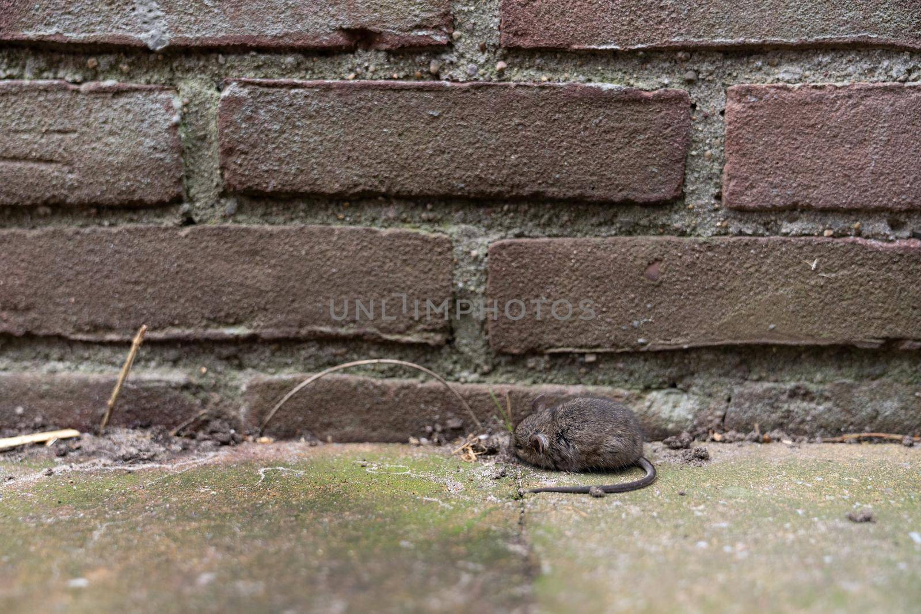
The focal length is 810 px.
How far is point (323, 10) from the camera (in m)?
0.36
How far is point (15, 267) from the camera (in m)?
0.37
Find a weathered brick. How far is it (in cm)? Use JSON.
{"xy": [455, 140], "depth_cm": 36.0}
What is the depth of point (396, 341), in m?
0.38
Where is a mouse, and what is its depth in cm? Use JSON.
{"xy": [582, 441], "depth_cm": 34.4}
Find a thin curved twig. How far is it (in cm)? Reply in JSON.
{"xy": [360, 363], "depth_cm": 37.4}
